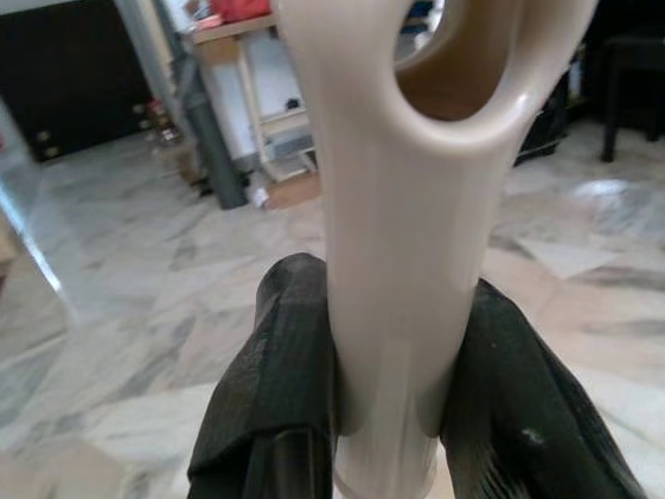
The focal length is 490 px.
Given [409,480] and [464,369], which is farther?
[409,480]

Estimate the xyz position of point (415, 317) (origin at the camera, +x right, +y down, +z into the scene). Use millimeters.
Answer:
(11, 9, 62)

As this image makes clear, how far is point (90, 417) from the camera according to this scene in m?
1.099

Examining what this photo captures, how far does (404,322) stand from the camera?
63mm

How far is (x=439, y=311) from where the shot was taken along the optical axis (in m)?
0.063

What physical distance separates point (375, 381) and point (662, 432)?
0.971 m

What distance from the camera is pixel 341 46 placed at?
6.6 centimetres

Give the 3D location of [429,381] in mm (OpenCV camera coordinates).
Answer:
(15, 20, 72)

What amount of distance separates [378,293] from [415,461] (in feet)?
0.151

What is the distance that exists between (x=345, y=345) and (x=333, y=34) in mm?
43

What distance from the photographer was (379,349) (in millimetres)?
66

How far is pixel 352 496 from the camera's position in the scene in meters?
0.094

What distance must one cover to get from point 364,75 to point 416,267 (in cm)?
2.9

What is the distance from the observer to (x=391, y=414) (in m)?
0.075

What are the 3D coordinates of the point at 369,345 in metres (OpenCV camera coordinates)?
(0.005, 0.013, 0.066)

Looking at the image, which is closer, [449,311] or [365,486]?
[449,311]

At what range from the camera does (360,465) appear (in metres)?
0.087

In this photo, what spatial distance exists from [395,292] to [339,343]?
1.5 centimetres

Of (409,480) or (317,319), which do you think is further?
(409,480)

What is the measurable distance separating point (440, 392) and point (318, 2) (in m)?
0.060

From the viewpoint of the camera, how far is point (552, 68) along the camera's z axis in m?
0.070
